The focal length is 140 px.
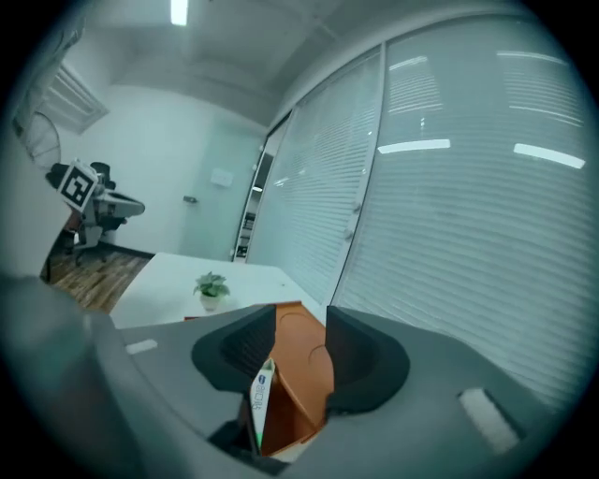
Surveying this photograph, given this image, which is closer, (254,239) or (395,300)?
(395,300)

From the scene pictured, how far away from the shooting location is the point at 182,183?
4.852 ft

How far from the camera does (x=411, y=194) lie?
1.037ft

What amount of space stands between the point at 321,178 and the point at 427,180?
1.488ft

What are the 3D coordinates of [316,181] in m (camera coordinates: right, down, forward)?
(0.081, -0.271, 0.672)

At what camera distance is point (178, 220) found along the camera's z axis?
1546mm

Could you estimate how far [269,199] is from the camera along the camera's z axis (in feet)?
3.779

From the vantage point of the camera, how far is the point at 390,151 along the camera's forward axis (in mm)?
371

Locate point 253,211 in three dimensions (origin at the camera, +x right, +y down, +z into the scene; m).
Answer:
(-0.770, -0.401, 2.217)

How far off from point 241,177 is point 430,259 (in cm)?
219.8

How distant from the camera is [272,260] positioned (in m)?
0.889

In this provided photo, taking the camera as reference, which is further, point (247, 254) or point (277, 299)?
point (247, 254)

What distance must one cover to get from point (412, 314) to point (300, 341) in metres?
0.276

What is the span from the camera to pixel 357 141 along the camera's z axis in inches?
19.48

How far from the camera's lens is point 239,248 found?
2.199 meters

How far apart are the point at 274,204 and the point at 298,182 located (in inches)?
11.37

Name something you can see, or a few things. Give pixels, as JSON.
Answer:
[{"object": "bandage box", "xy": [262, 398]}, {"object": "orange box", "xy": [304, 374]}]

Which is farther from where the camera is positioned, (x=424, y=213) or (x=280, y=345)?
(x=424, y=213)
